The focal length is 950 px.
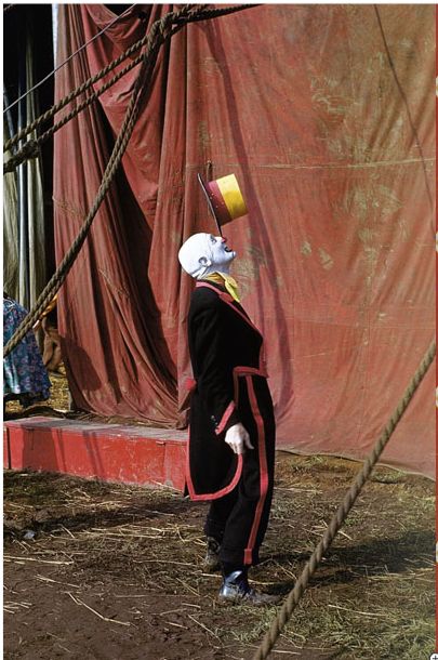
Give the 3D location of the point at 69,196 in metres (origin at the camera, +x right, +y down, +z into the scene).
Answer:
(-1.21, -1.08, 7.68)

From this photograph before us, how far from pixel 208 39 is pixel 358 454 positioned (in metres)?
3.02

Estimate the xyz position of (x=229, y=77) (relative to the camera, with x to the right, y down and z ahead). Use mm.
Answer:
(74, -1730, 6496)

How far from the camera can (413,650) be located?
3.37 metres

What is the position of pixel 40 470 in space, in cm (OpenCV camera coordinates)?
(-118, 93, 627)

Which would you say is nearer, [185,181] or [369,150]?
[369,150]

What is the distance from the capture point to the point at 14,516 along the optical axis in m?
5.32

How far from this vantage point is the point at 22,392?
23.9 feet

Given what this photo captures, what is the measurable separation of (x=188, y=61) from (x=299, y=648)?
449cm

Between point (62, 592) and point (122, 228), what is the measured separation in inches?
153

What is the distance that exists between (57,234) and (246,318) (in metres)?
4.10

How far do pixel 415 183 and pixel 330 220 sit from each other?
0.65 meters

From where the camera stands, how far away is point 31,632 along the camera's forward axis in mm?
3705

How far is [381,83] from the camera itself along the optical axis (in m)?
5.71

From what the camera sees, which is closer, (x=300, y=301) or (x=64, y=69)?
(x=300, y=301)

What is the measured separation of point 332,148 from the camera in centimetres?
598

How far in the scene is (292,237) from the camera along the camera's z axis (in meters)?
6.26

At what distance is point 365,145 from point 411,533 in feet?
7.84

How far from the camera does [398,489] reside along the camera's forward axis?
18.4ft

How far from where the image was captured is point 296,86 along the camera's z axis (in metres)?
6.11
